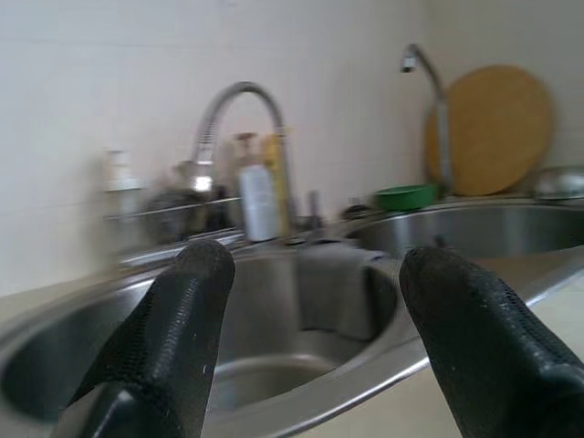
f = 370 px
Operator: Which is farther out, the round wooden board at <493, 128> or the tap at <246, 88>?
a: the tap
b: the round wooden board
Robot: b
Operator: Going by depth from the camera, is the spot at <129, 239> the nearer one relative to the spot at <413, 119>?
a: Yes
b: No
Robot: a
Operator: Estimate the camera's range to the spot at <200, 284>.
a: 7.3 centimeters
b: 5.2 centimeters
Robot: a
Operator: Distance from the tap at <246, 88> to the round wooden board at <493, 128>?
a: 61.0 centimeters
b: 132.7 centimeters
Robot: a
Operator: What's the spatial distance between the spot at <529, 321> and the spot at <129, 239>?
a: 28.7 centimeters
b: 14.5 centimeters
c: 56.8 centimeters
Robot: c
